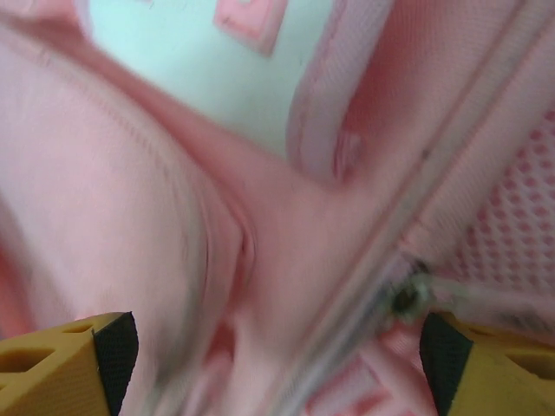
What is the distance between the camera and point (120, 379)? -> 8.7 centimetres
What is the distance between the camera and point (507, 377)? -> 6.1 centimetres
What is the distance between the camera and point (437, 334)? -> 8.4 centimetres
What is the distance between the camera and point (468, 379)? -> 7.2 centimetres
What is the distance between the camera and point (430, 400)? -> 8.7 centimetres
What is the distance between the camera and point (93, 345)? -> 7.5 centimetres
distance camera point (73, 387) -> 6.8 centimetres
